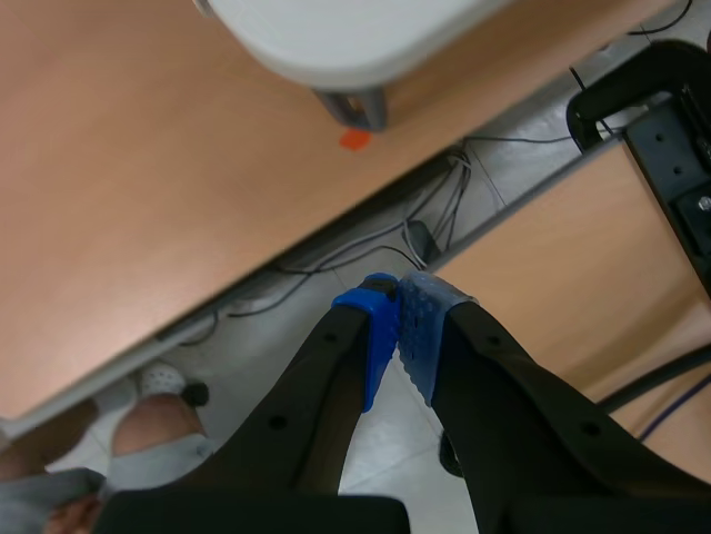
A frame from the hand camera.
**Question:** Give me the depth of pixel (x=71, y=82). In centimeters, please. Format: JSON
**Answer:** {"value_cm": 41.0}

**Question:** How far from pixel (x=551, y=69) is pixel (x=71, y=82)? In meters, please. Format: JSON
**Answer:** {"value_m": 0.436}

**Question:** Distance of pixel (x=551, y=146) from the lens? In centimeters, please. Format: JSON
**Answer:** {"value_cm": 106.2}

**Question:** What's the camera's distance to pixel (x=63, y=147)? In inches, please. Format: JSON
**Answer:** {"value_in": 16.5}

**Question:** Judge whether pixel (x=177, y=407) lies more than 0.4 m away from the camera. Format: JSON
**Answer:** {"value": true}

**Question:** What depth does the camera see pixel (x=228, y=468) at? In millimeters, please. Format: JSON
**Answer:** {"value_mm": 61}

